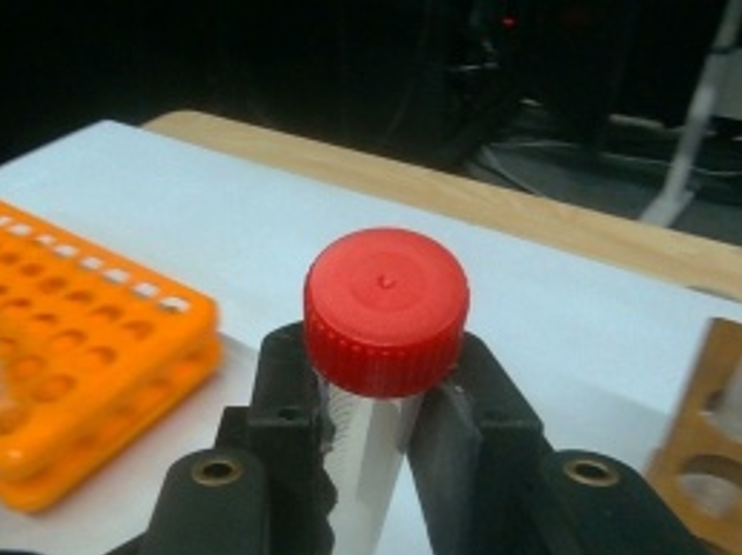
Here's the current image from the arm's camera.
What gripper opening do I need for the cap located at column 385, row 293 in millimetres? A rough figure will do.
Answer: 17 millimetres.
